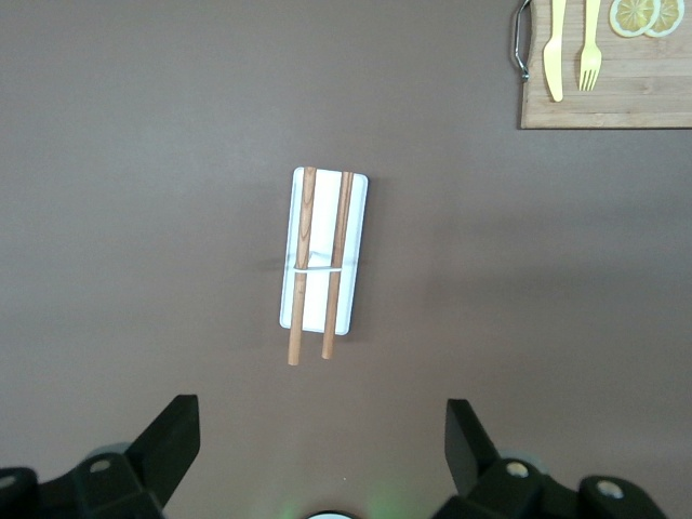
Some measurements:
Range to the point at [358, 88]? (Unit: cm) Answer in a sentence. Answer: Seen from the camera, the point at [358, 88] lies at a depth of 57.7 centimetres.
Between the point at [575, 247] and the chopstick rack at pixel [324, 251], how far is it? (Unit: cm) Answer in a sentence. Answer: The point at [575, 247] lies at a distance from the chopstick rack at pixel [324, 251] of about 36.9 centimetres.
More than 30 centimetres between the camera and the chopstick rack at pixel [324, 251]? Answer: Yes
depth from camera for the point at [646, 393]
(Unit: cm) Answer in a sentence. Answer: From the viewpoint of this photo, the point at [646, 393] is 65.2 centimetres away.
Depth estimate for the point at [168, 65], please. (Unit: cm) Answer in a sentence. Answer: The camera is separated from the point at [168, 65] by 57.6 centimetres.
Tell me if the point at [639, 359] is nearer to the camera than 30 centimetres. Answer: No
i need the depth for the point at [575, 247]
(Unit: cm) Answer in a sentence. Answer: The camera sees the point at [575, 247] at a depth of 61.2 centimetres.
